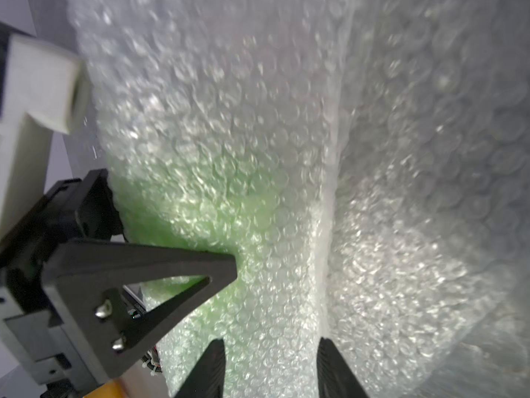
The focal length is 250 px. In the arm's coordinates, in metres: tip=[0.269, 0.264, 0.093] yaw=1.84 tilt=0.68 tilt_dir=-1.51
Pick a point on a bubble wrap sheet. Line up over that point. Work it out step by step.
Bubble wrap sheet: pixel (477, 128)
Where the gripper would land: (348, 267)
Gap right in the image: about 0.045 m
Gap up in the image: about 0.077 m
Image right, in the arm's axes = (cos(yaw), sin(yaw)) = (cos(1.84), sin(1.84)) = (-0.266, 0.964)
Image up, in the arm's axes = (-sin(yaw), cos(yaw)) = (-0.964, -0.266)
Move = gap right * image right + gap up * image up = 0.045 * (-0.266, 0.964) + 0.077 * (-0.964, -0.266) = (-0.086, 0.023) m
Goal = tip + move = (0.269, 0.264) + (-0.086, 0.023) = (0.183, 0.287) m
Distance to move = sqrt((-0.086)^2 + 0.023^2) = 0.089 m
Lined up already (within 0.02 m)? 0.089 >= 0.02, so no
